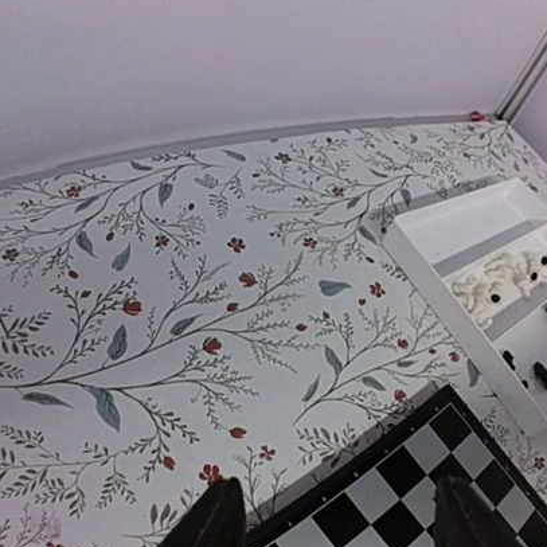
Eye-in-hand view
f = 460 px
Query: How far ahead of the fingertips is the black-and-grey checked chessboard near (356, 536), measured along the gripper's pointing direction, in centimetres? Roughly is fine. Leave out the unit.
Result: 11
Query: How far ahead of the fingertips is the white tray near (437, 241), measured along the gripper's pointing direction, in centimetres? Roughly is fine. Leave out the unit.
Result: 41
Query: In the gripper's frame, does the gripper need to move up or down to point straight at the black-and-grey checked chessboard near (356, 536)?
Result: down
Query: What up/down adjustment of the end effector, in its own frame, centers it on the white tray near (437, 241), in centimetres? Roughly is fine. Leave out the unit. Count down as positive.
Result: 10
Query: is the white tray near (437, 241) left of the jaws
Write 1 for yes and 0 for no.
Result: 0
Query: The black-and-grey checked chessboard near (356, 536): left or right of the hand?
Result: right
